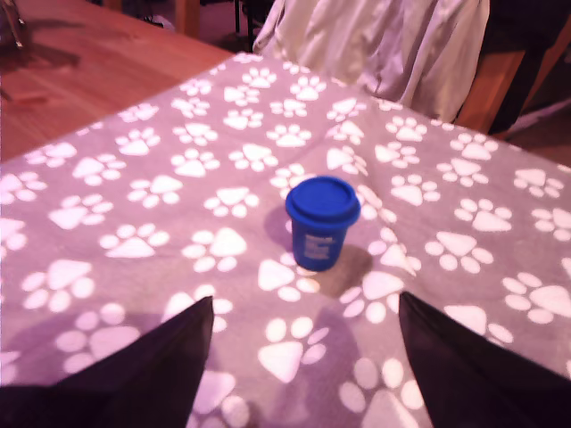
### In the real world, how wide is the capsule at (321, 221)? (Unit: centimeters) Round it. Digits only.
3

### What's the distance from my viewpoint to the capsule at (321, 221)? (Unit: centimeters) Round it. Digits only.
18

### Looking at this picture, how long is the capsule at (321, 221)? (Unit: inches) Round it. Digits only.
2

